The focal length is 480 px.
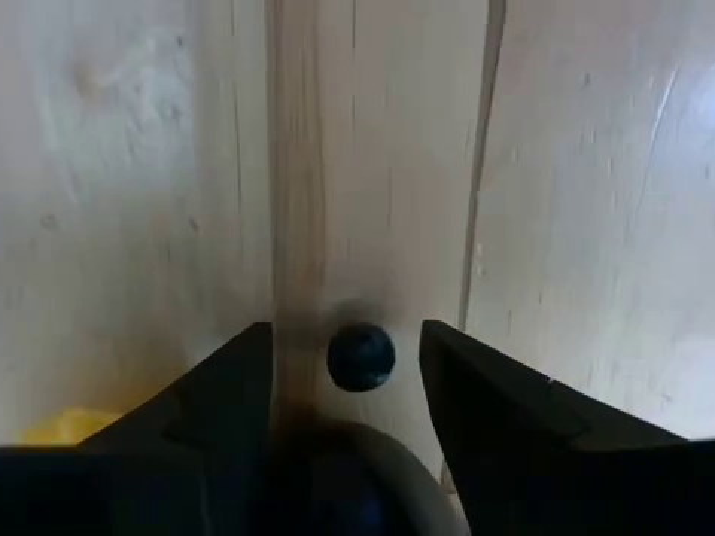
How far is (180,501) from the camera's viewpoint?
0.162 feet

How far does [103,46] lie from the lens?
0.085 m

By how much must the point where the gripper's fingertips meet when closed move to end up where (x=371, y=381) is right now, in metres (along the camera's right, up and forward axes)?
(0.003, -0.008, 0.001)

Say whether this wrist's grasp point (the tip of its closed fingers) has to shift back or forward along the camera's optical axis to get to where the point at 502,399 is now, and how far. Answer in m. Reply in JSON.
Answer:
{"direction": "back", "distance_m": 0.036}

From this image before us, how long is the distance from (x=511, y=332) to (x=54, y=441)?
111mm

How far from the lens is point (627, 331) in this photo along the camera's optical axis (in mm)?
129

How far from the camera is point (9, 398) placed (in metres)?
0.101

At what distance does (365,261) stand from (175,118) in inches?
1.95

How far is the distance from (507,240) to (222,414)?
3.00 inches

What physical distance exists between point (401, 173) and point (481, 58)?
1.08 inches

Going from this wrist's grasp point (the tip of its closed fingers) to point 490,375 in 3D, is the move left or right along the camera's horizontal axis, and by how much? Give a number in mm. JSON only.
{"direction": "right", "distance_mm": 21}

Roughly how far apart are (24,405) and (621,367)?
0.147 meters

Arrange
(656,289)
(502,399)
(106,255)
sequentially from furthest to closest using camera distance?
(656,289), (106,255), (502,399)

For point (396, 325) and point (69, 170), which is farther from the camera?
point (396, 325)

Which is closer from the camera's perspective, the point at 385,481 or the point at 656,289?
the point at 385,481

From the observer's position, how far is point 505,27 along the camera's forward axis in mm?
99

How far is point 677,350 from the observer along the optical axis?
134mm

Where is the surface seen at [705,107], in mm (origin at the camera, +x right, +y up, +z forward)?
(76, 35, 113)

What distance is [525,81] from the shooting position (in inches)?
4.05

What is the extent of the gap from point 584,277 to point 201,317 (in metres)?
0.090

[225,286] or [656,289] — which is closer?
[225,286]

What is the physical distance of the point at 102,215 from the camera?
0.094 metres

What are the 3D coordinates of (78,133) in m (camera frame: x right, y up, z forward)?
(-0.054, 0.026, 0.088)

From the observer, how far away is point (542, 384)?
0.251 ft

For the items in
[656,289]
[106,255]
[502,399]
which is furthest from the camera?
[656,289]

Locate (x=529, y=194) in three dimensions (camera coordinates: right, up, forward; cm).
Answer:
(3.8, 1.6, 11.1)

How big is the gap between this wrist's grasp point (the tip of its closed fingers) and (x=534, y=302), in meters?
0.045
